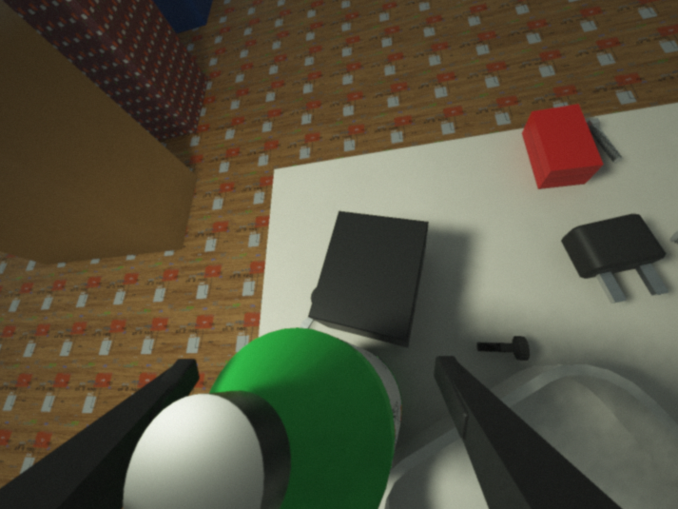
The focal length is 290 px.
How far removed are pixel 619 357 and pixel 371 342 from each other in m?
0.148

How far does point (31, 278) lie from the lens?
131.8cm

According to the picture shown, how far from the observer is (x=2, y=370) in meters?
1.161

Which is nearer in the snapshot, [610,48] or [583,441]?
[583,441]

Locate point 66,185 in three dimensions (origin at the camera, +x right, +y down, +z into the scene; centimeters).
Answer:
(-73.8, -18.5, 77.9)

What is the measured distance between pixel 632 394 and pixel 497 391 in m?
0.057

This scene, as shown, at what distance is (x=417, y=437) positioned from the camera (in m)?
0.172

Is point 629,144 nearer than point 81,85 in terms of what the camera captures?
Yes

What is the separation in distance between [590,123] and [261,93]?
4.923 feet

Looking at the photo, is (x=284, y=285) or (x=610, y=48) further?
(x=610, y=48)

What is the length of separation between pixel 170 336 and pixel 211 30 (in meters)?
1.804

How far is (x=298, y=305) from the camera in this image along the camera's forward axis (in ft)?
0.753

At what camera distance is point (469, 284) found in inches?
8.08

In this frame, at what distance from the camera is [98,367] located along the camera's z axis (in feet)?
3.485

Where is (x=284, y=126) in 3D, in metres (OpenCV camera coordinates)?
(-0.244, -0.580, 1.302)

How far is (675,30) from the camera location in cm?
102.2

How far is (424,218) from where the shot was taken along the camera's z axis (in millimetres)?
232
